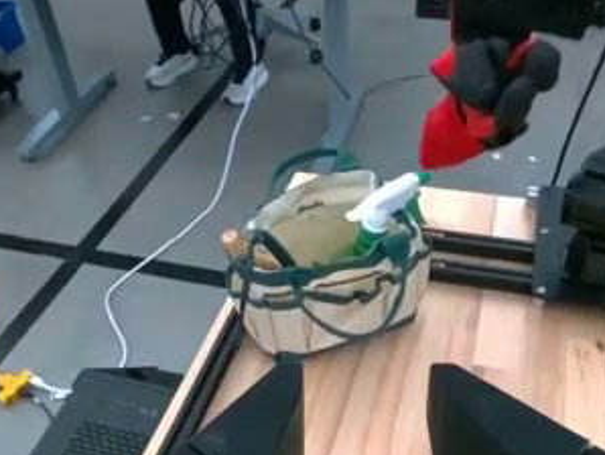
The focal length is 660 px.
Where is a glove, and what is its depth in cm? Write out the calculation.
Position in the image: (496, 68)
Opposite edges: (442, 53), (554, 85)
Apparent size = √((554 − 442)² + (85 − 53)²) = 116 px
True size ≈ 7.6 cm
Distance = focal length × true size / apparent size = 660 × 7.6 / 116 = 43.2 cm
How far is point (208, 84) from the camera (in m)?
3.05
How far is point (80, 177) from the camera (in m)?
2.55
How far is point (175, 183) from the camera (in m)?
2.48
